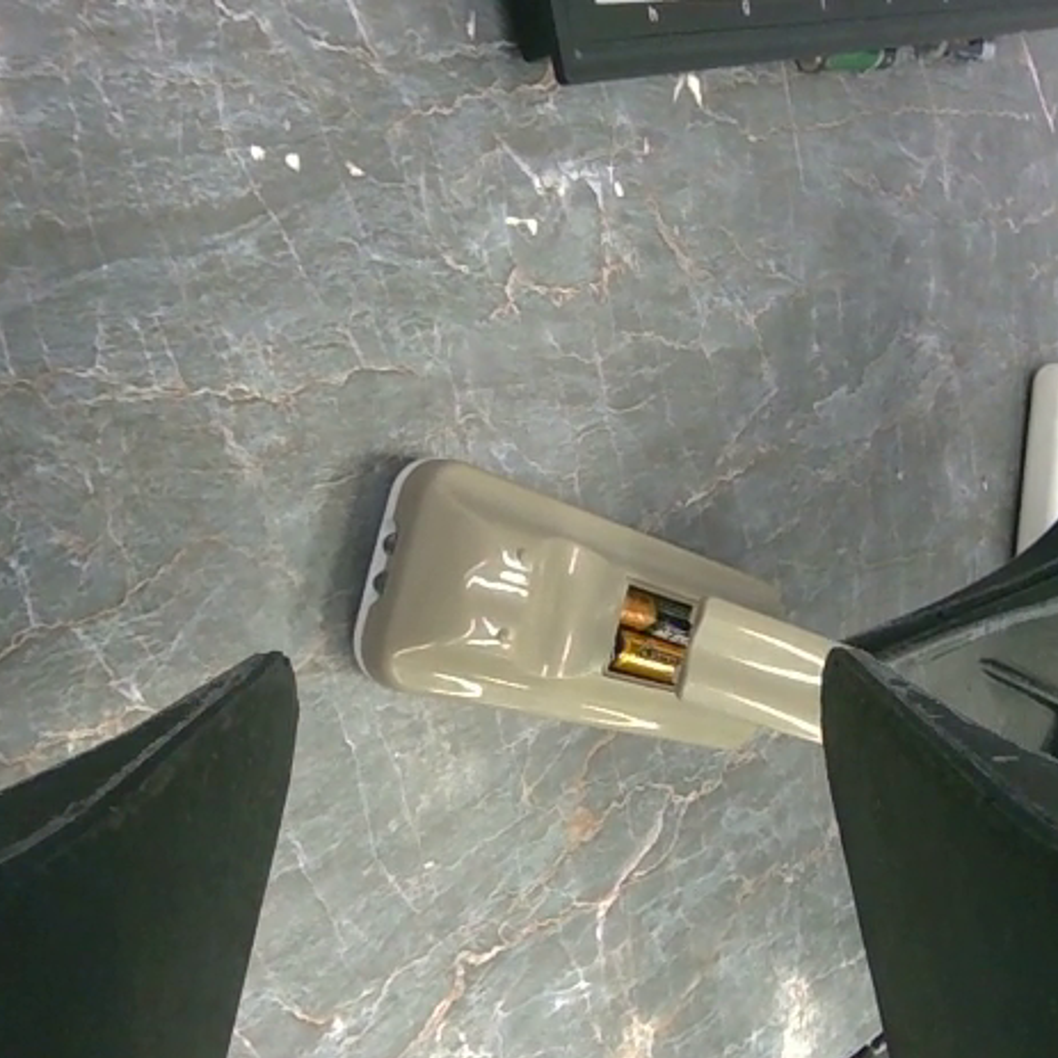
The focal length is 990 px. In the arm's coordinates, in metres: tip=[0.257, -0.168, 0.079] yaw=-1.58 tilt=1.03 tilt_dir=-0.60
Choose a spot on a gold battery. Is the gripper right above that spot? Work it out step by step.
Gold battery: at (650, 661)
Going straight down, the gripper lands at: (319, 621)
Gap right in the picture: about 0.074 m
Gap up in the picture: about -0.016 m
Picture right, in the arm's axes = (cos(yaw), sin(yaw)) = (cos(-1.58), sin(-1.58)) = (-0.009, -1.000)
Picture up, in the arm's axes = (-sin(yaw), cos(yaw)) = (1.000, -0.009)
Move = gap right * picture right + gap up * picture up = 0.074 * (-0.009, -1.000) + (-0.016) * (1.000, -0.009) = (-0.017, -0.074) m
Target = tip + move = (0.257, -0.168) + (-0.017, -0.074) = (0.240, -0.242) m
Length of the move = sqrt((-0.017)^2 + (-0.074)^2) = 0.076 m
Lined up (within 0.02 m)? 0.076 >= 0.02, so no
